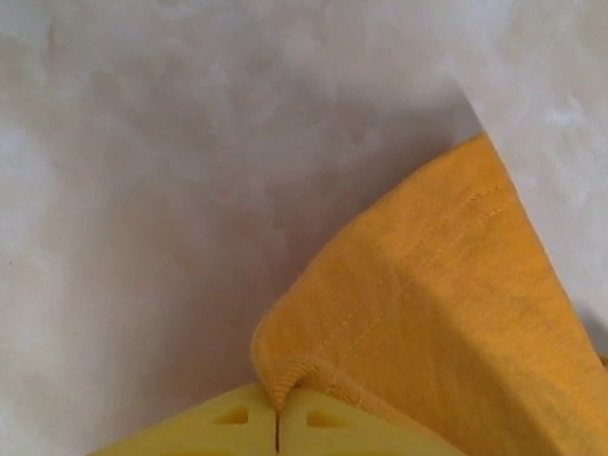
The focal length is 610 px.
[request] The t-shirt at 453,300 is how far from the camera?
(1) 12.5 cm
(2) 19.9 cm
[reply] 2
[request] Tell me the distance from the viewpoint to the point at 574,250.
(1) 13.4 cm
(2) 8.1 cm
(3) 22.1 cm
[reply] 3
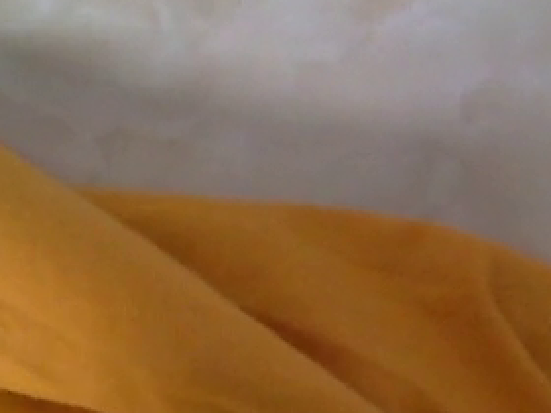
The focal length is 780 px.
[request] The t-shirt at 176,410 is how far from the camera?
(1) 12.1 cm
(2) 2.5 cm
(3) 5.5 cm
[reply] 1
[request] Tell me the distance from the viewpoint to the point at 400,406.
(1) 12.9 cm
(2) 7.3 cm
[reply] 1
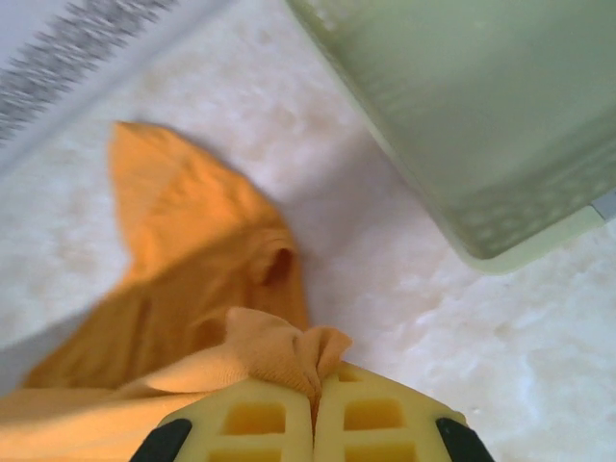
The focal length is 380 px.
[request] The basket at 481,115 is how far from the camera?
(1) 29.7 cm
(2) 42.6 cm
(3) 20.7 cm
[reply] 1
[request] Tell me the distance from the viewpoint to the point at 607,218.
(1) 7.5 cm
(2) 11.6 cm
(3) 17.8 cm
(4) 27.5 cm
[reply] 3
